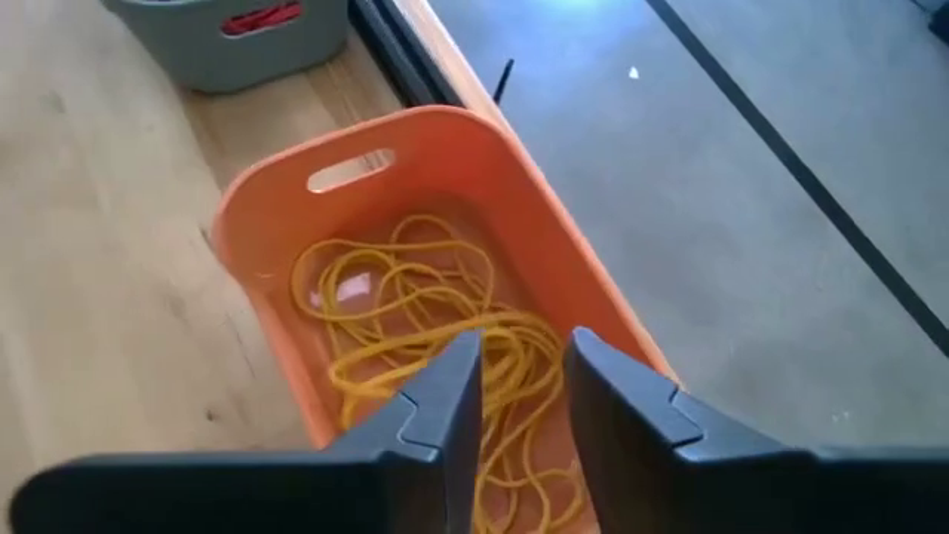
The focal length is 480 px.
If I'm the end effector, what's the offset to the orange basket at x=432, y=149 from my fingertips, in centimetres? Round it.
3 left; 3 up; 9 forward

